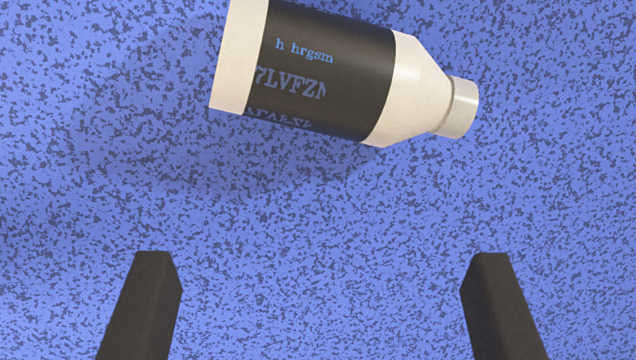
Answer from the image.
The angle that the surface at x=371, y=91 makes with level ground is 6°.
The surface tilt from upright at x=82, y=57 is 90°.
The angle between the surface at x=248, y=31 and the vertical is 60°.
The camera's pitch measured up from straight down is 27°.
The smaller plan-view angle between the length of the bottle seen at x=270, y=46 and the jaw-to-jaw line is 16°.
